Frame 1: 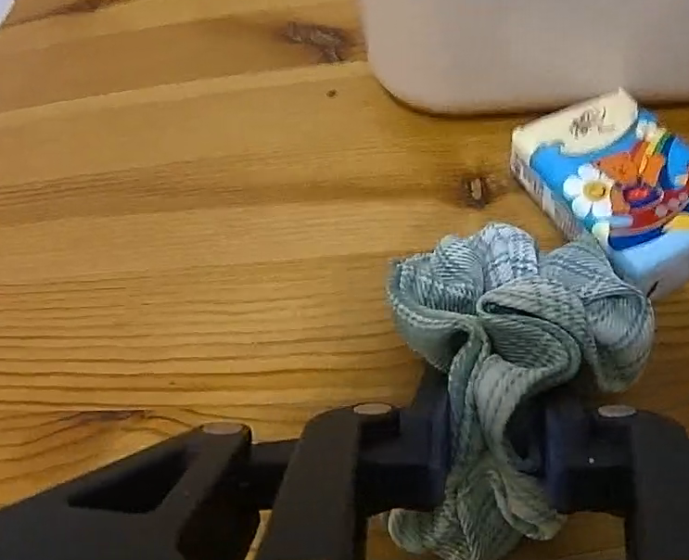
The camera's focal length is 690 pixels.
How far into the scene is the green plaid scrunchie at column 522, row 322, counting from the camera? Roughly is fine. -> 13 cm
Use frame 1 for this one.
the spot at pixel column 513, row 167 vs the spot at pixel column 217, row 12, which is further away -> The spot at pixel column 217, row 12
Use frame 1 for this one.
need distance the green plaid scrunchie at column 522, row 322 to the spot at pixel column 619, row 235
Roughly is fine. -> 6 cm
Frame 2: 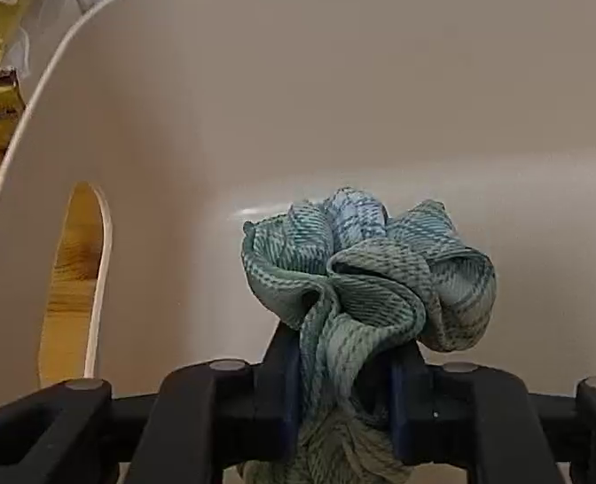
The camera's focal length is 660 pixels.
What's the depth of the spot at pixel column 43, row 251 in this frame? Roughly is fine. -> 18 cm
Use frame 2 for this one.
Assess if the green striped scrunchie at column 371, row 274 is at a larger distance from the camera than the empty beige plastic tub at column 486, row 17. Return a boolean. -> False
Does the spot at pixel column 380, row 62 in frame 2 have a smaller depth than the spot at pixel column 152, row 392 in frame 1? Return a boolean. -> False
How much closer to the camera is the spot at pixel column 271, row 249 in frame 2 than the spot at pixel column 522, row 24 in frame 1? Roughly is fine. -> 4 cm
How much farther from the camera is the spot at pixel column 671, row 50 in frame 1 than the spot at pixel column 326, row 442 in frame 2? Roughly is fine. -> 7 cm
